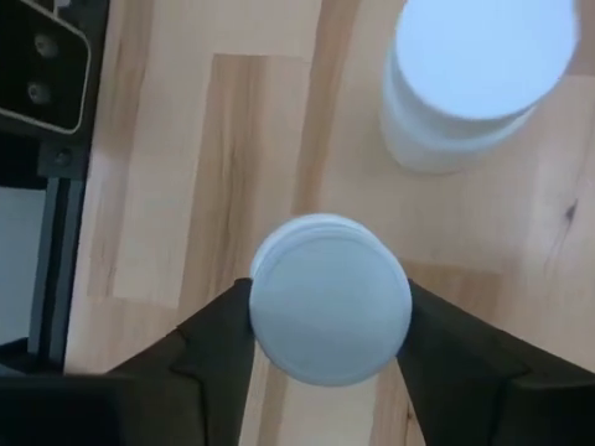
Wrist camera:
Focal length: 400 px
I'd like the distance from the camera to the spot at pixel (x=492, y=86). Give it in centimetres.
I'd estimate 8.4 centimetres.
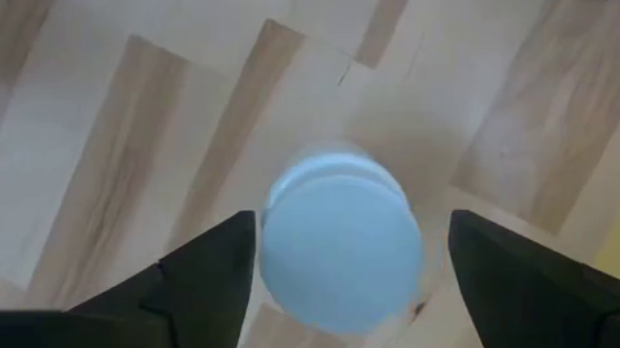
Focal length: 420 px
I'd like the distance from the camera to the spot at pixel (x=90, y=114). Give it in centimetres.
I'd estimate 15.9 centimetres.
